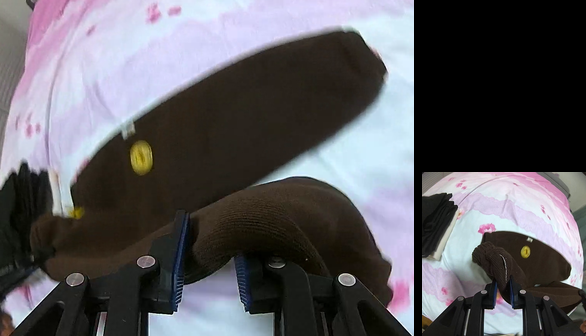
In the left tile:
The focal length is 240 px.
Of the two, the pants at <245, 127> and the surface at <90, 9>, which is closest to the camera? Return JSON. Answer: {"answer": "pants at <245, 127>"}
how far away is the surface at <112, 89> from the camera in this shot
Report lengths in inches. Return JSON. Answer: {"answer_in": 18.0}
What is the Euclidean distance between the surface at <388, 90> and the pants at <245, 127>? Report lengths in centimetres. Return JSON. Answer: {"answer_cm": 22.3}
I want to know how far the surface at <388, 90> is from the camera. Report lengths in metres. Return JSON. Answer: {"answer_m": 0.254}
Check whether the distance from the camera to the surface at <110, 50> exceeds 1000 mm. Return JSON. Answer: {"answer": false}
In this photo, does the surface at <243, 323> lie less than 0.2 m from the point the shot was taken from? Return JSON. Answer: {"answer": false}
